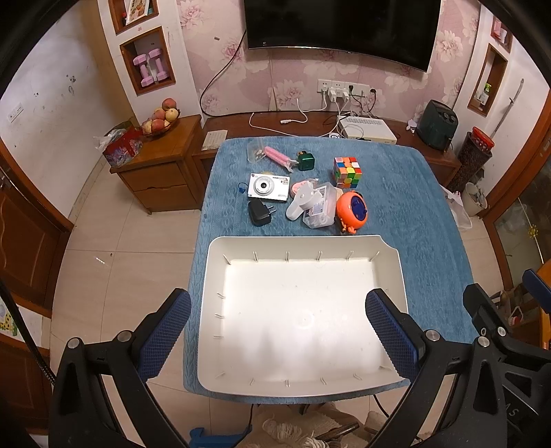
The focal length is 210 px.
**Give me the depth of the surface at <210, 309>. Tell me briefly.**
Its depth is about 12 inches.

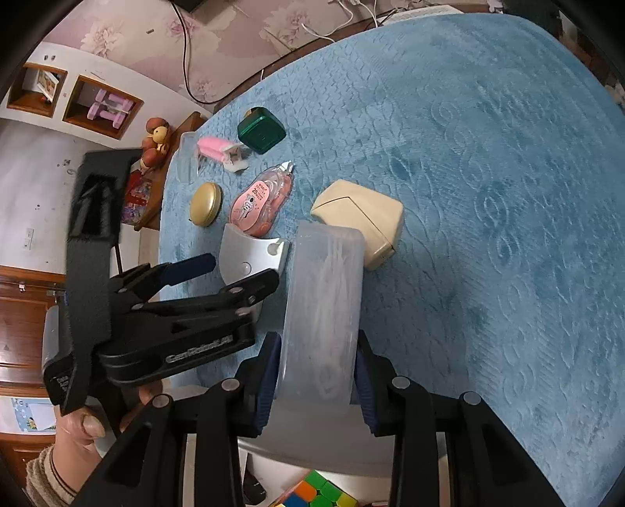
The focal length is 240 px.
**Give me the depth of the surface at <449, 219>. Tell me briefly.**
Its depth is about 5 inches.

